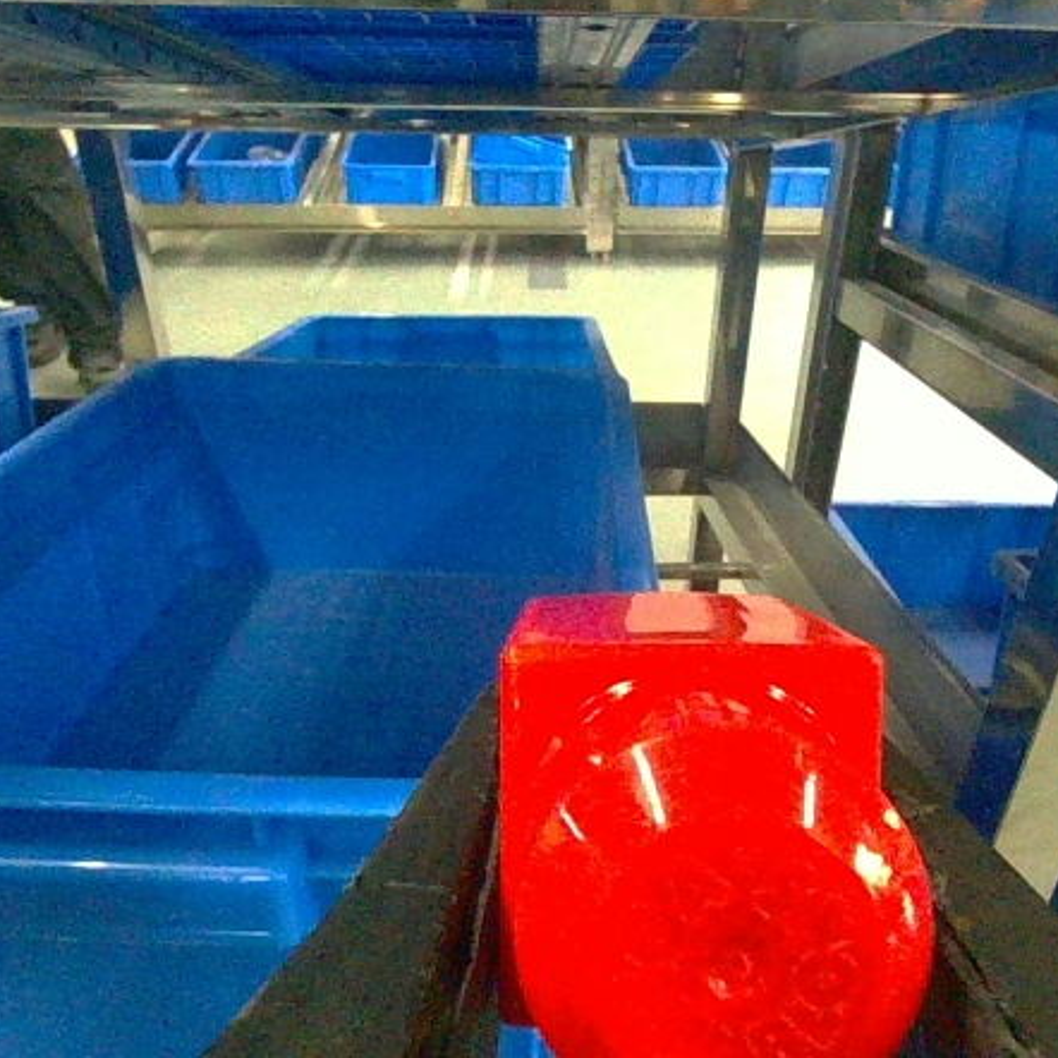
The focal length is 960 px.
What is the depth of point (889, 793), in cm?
7.7
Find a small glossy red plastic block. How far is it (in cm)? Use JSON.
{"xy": [716, 896], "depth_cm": 6.3}
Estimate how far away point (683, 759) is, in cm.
6.5
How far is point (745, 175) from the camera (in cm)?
99.5
